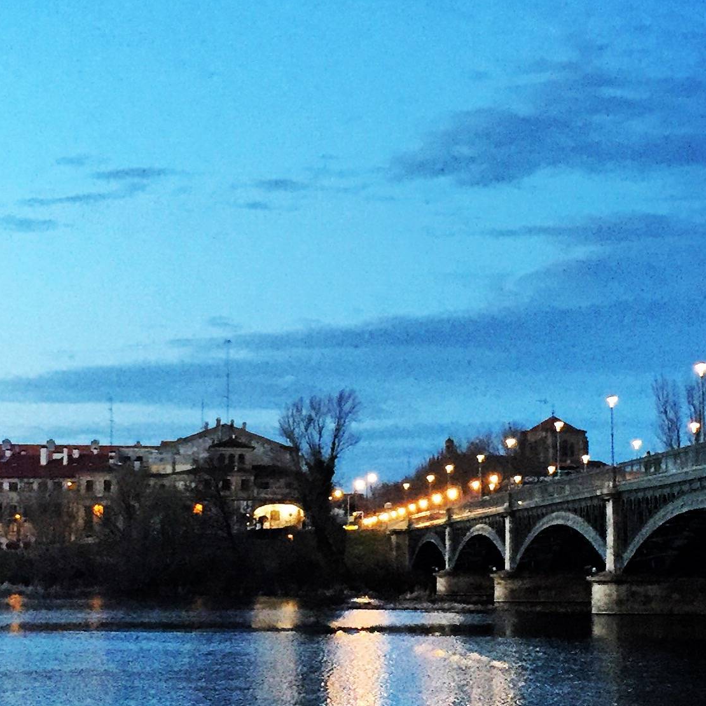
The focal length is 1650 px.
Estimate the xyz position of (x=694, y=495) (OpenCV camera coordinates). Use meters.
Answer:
(12.03, 5.07, 59.42)

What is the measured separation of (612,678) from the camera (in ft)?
131

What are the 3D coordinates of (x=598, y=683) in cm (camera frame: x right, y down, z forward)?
(567, 770, 3867)

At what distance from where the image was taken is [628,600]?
70434 mm

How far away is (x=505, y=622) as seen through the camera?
236 feet

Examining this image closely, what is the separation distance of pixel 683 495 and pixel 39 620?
29008 mm

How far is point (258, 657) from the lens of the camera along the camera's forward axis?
1885 inches

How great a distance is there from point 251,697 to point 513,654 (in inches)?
674

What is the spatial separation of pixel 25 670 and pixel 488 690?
40.1 feet

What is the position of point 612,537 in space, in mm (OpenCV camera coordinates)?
(10952, 7894, 70969)

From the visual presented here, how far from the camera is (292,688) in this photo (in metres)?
37.0

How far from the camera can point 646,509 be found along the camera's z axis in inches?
2711

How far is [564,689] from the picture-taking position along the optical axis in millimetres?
37018

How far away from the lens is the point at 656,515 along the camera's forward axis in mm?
63793

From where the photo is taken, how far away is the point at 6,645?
5183 centimetres
